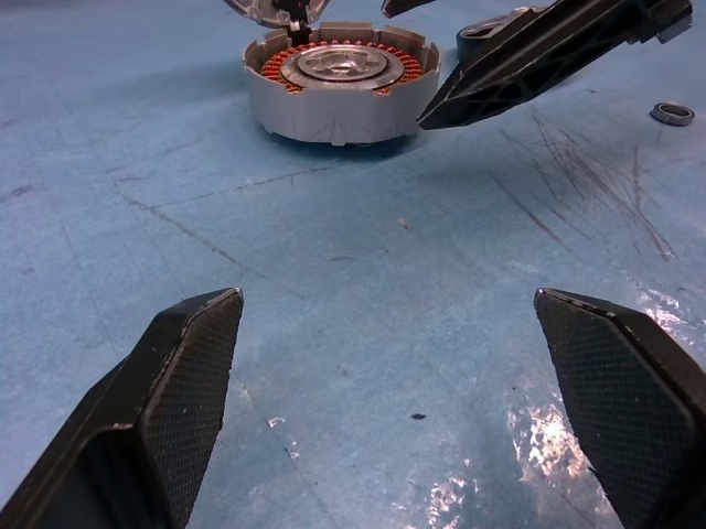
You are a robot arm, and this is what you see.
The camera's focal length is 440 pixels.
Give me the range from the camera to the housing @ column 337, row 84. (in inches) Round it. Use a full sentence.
The estimated depth of the housing @ column 337, row 84 from the camera is 8 in.
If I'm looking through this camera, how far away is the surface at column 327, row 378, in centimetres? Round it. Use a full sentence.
The surface at column 327, row 378 is at a depth of 12 cm.
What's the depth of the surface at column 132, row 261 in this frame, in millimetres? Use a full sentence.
The z-distance from the camera to the surface at column 132, row 261 is 151 mm.
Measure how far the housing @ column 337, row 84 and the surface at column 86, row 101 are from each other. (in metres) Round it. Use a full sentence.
The estimated distance from the surface at column 86, row 101 to the housing @ column 337, row 84 is 0.15 m.
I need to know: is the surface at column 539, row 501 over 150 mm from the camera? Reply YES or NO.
NO
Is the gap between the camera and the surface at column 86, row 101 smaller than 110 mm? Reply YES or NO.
NO
